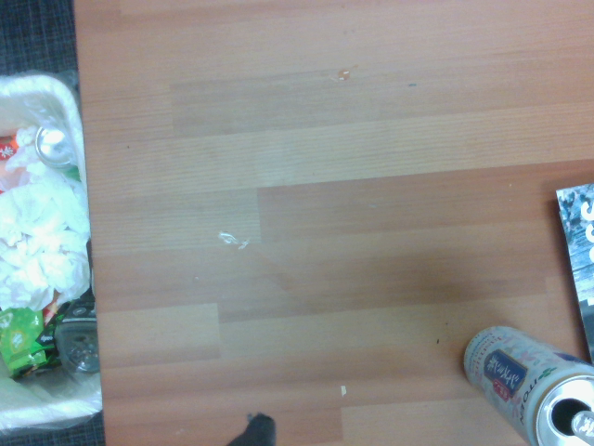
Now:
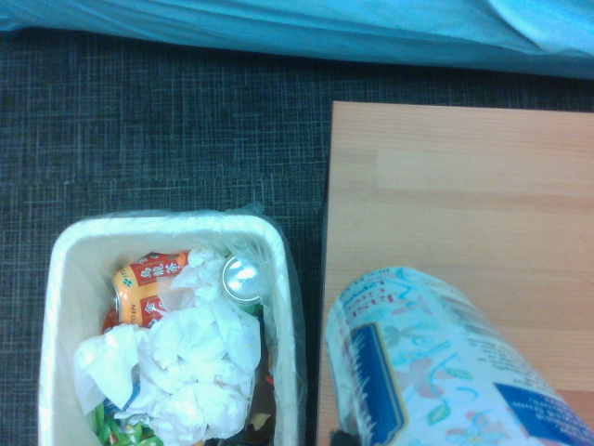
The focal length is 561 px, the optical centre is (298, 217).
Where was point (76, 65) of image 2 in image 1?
out of view
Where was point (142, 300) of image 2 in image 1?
out of view
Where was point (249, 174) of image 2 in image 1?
hidden
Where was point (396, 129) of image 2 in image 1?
out of view
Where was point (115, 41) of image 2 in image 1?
out of view
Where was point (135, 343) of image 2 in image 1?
out of view
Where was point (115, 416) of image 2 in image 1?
out of view
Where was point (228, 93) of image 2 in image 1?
out of view
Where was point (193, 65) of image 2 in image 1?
out of view
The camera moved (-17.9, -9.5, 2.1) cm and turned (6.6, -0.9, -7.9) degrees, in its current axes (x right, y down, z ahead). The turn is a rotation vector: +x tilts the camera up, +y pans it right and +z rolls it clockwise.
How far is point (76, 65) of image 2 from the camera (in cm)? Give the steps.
In image 1: out of view, so can't triangulate
Estimated depth ≈ 92.9 cm
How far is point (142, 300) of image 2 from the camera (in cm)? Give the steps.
In image 1: out of view, so can't triangulate
Estimated depth ≈ 70.5 cm
